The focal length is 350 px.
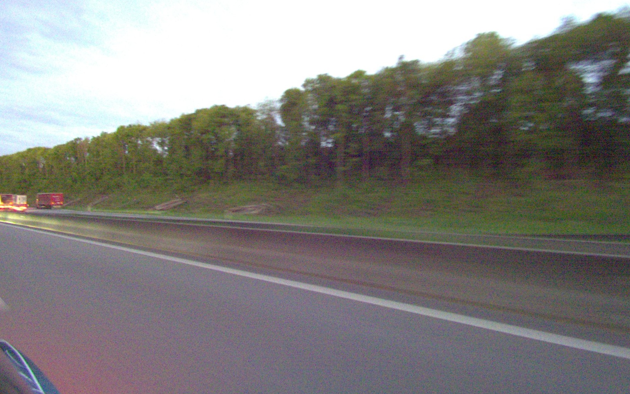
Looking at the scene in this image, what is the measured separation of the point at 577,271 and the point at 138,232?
39.2ft

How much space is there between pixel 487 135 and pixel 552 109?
34.5 ft

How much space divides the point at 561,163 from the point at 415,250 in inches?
2099

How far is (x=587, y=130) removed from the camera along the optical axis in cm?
5548

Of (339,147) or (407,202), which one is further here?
(339,147)

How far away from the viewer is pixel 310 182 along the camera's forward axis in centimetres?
7868

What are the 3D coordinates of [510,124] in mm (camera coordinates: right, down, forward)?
(30027, -10794, 54389)

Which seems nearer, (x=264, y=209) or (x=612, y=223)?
(x=612, y=223)

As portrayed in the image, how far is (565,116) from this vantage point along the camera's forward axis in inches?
2157

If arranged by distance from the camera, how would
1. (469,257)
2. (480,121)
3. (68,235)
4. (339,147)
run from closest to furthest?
1. (469,257)
2. (68,235)
3. (480,121)
4. (339,147)

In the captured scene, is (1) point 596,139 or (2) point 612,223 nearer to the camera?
(2) point 612,223

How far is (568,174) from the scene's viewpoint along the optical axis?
4803cm

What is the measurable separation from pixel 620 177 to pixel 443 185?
2096 cm

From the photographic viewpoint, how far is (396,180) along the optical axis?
65.0 meters

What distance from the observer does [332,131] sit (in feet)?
237

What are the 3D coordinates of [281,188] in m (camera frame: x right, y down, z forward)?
(-7.72, -2.03, 79.50)

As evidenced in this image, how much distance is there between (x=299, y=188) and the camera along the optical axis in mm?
76239

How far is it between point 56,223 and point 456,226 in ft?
84.3

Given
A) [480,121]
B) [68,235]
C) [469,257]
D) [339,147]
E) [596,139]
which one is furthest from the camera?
[339,147]

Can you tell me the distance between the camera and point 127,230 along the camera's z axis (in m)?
12.5

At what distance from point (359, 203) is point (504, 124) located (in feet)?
83.2

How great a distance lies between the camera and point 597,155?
47.4m

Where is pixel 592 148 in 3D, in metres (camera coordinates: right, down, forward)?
(39.36, -6.73, 50.47)
